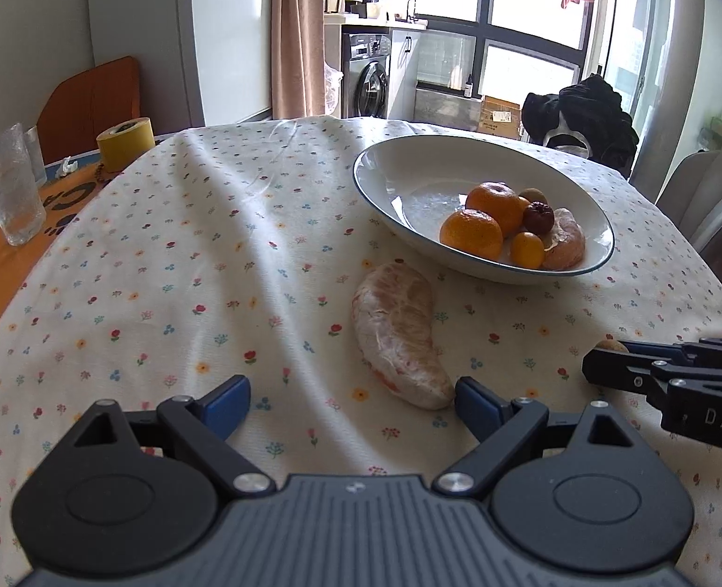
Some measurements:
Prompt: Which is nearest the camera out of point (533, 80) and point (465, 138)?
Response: point (465, 138)

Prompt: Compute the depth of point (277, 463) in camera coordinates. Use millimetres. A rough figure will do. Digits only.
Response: 131

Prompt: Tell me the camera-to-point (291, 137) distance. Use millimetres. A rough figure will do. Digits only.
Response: 399

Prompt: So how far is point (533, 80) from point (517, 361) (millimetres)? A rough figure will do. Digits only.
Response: 2823

